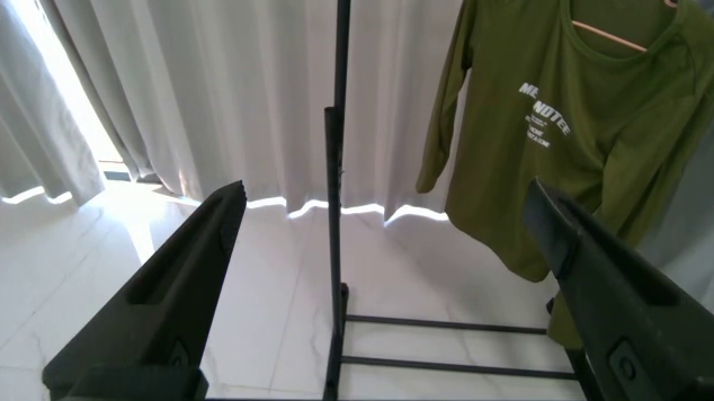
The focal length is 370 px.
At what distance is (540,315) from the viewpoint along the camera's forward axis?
1.228 metres

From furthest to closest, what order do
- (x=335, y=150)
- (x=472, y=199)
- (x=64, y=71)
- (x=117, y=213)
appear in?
(x=117, y=213) → (x=64, y=71) → (x=472, y=199) → (x=335, y=150)

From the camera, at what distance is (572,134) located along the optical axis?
60.0 centimetres

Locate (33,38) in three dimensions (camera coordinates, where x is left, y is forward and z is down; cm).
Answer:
(113.3, 126.1, -56.7)

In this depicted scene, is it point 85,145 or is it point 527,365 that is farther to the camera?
point 85,145

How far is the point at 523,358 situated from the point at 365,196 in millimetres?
845

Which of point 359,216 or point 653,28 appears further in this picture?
point 359,216

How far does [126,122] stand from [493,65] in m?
1.416

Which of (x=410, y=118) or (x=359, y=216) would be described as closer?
(x=410, y=118)

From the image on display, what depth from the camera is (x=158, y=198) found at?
1.623 m

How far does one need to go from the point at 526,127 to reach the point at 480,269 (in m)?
0.809

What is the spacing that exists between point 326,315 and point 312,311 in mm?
49

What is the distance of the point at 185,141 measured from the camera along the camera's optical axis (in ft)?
4.729

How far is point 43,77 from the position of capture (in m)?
1.322

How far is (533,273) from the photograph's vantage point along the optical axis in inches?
30.97

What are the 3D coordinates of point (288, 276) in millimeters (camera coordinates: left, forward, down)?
(248, 1329, 278)

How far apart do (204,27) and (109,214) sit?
0.884 meters

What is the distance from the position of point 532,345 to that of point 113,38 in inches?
67.77

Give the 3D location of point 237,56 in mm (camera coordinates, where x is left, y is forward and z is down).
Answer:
(416, 1260, -498)

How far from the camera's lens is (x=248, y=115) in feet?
4.544

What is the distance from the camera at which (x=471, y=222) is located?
869 mm

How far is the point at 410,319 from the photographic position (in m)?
1.198

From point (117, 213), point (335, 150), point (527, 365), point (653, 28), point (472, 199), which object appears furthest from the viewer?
point (117, 213)
